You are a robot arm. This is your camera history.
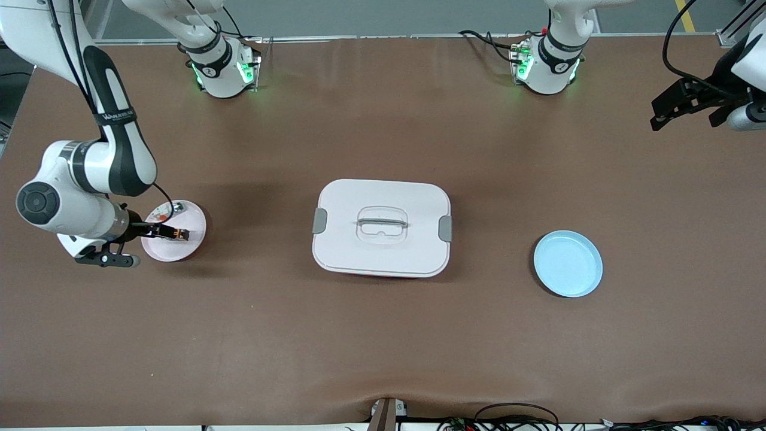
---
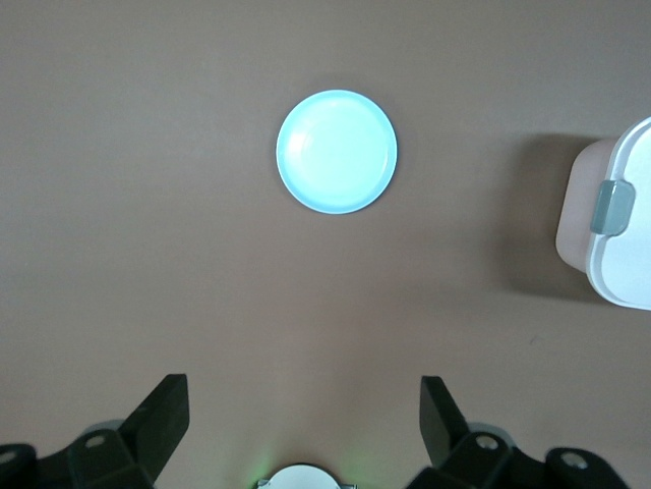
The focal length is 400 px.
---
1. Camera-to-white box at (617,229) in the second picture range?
47.1 cm
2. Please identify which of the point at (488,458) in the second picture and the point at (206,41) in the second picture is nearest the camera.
the point at (488,458) in the second picture
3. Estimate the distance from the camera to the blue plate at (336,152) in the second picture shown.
61.8 cm
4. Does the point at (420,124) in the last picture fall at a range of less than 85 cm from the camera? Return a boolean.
true
